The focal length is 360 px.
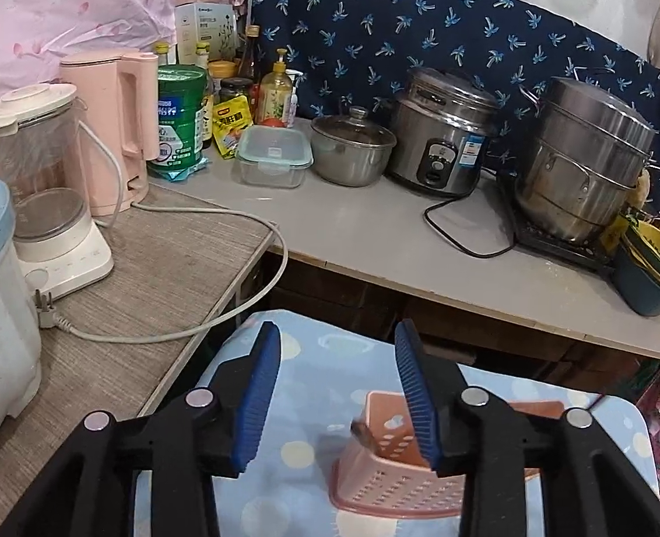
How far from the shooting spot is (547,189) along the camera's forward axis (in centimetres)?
63.6

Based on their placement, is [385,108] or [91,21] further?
[385,108]

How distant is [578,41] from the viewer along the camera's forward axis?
2.152 ft

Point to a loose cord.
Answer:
[193, 333]

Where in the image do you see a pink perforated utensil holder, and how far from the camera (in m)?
(393, 481), 0.241 m

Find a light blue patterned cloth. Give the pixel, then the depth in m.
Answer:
(299, 382), 0.421 m

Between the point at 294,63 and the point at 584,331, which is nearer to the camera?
the point at 584,331

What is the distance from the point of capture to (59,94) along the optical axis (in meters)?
0.285

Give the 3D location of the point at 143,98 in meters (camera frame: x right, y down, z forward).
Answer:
(-0.252, -0.220, 0.393)

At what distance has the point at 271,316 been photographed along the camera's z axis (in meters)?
0.500

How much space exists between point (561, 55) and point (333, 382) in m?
0.988

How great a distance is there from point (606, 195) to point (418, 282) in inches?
18.03

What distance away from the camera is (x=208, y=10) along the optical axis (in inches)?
28.25

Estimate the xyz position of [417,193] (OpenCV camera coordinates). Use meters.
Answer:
(0.202, -0.170, 0.793)

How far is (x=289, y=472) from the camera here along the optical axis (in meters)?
0.328

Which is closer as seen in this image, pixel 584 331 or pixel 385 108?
pixel 584 331

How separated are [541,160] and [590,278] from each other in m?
0.296

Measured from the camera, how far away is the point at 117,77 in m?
0.374

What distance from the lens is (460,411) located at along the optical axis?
0.244 feet

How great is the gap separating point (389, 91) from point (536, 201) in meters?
0.528
